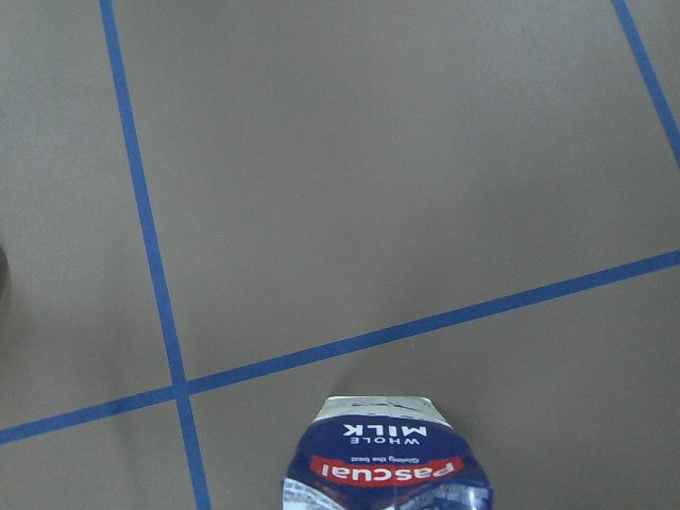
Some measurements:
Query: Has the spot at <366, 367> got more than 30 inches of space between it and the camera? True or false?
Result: false
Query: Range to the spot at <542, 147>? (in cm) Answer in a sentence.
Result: The estimated depth of the spot at <542, 147> from the camera is 37.4 centimeters.
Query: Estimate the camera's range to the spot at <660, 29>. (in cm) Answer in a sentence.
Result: The range from the camera to the spot at <660, 29> is 38.4 centimeters.
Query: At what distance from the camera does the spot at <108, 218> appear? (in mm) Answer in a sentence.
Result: Relative to the camera, the spot at <108, 218> sits at a depth of 384 millimeters.
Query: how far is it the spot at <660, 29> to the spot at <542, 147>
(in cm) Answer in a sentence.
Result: Between the spot at <660, 29> and the spot at <542, 147>, the distance is 13.6 centimeters.
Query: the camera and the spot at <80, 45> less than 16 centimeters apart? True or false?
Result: false
